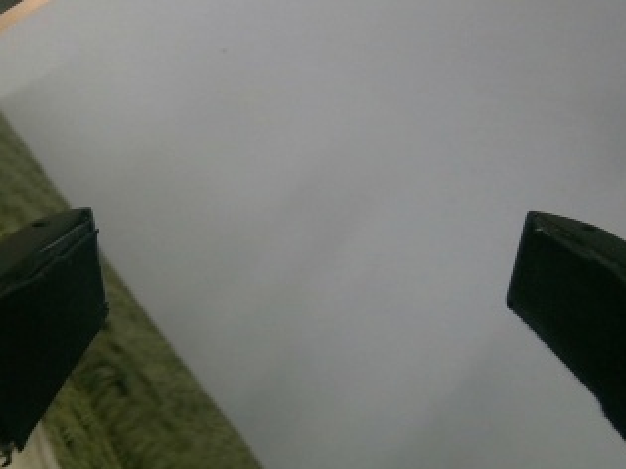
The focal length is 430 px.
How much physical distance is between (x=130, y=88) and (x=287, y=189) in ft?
0.416

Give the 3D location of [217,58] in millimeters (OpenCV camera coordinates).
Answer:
(-63, -116, 280)

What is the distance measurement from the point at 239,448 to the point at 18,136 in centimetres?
22.9

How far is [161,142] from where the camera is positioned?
0.256 metres

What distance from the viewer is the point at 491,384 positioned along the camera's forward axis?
0.687 feet

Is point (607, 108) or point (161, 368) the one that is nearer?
point (161, 368)

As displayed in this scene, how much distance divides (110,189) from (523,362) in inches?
9.36

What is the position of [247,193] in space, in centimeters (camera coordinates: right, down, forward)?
(-3.8, -2.3, 24.5)

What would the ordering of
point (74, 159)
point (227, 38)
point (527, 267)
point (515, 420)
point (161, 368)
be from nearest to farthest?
1. point (527, 267)
2. point (161, 368)
3. point (515, 420)
4. point (74, 159)
5. point (227, 38)

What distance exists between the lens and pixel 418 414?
0.671ft

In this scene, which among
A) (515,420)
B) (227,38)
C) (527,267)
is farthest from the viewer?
(227,38)

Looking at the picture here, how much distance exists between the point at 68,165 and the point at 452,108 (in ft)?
0.768

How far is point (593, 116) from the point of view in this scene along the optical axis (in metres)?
0.264

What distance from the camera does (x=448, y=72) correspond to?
276 millimetres

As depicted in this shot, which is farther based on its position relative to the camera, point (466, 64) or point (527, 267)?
point (466, 64)

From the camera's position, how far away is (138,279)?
0.737 feet

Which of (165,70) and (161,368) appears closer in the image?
(161,368)

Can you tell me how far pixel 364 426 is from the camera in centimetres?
20.2

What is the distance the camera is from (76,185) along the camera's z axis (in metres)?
0.244

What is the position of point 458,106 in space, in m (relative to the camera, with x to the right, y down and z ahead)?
(0.087, -0.077, 0.267)

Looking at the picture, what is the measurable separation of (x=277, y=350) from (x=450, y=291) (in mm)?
93

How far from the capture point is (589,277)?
75 millimetres

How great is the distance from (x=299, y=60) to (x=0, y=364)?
0.260 meters
